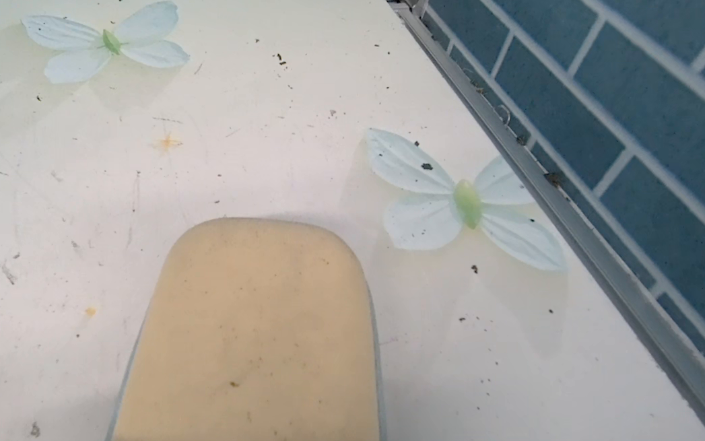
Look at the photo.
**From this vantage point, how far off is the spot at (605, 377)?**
Close to 21.1 cm.

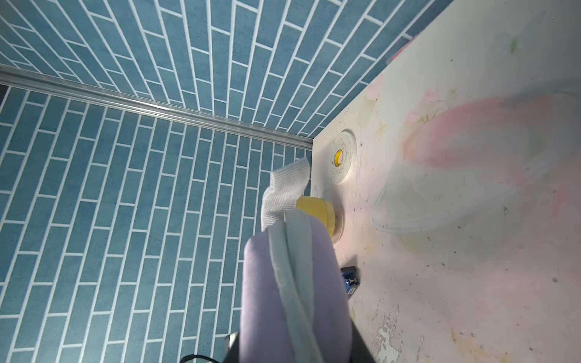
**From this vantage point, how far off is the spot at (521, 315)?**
Close to 19.1 cm.

